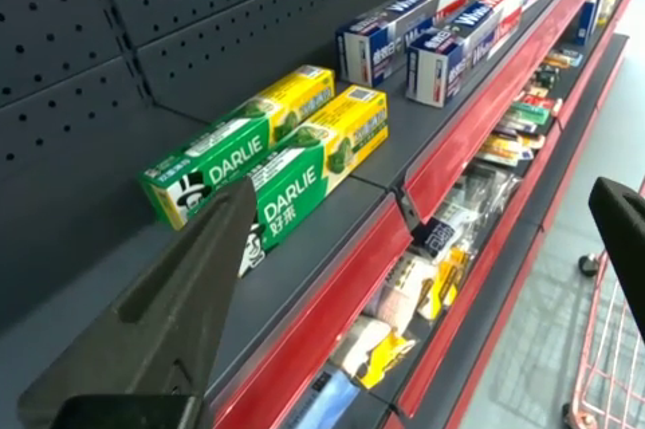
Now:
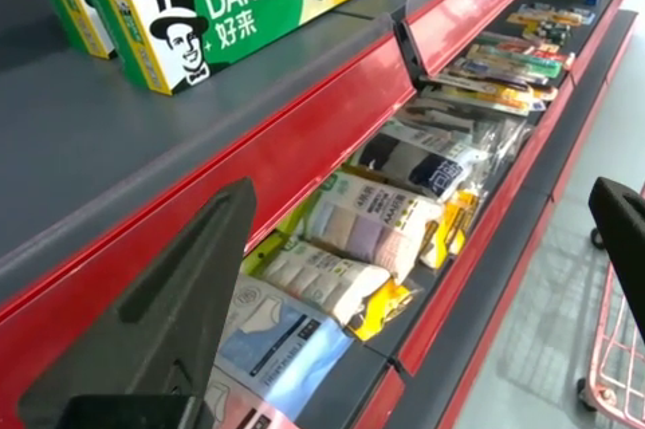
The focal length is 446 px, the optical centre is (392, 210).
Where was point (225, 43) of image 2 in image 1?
[276, 232]
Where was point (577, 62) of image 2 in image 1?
[564, 107]
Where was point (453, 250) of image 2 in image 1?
[447, 302]
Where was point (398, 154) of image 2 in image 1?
hidden
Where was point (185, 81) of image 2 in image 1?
[249, 267]
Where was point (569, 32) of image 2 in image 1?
[557, 75]
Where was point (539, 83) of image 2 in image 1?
[528, 131]
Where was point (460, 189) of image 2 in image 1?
[453, 247]
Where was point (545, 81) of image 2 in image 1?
[533, 128]
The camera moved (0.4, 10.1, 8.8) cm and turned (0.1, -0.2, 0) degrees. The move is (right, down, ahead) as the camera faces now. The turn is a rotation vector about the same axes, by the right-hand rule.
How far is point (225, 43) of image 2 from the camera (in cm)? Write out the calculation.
In image 1: (276, 232)
Lens distortion: small
Corrected for the turn = (276, 232) rotated by (-0.1, 0.2, 0) degrees = (278, 233)
Shift in y = 233 - 43 = 190 px
Pixels from centre = 233 - 210 = 23 px
Depth = (focal length * move down - pixels from centre * move ahead) / shift = (446 * 10.1 - 23 * 8.8) / 190 = (4504.6 - 202.4) / 190 = 4302.2 / 190 = 22.6 cm
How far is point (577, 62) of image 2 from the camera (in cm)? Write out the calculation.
In image 1: (564, 107)
Lens distortion: small
Corrected for the turn = (564, 107) rotated by (-0.1, 0.2, 0) degrees = (566, 108)
Shift in y = 108 - 62 = 46 px
Pixels from centre = 108 - 210 = -102 px
Depth = (focal length * move down - pixels from centre * move ahead) / shift = (446 * 10.1 - (-102) * 8.8) / 46 = (4504.6 - (-897.6)) / 46 = 5402.2 / 46 = 117.4 cm
